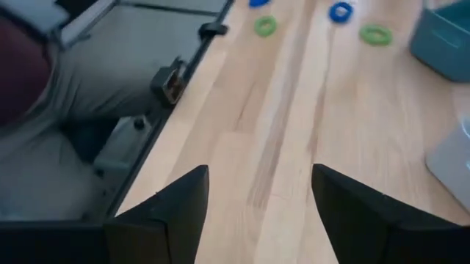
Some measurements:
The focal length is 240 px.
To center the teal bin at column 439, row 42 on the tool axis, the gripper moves 301mm right and 60mm up.
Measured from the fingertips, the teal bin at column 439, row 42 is 421mm away.
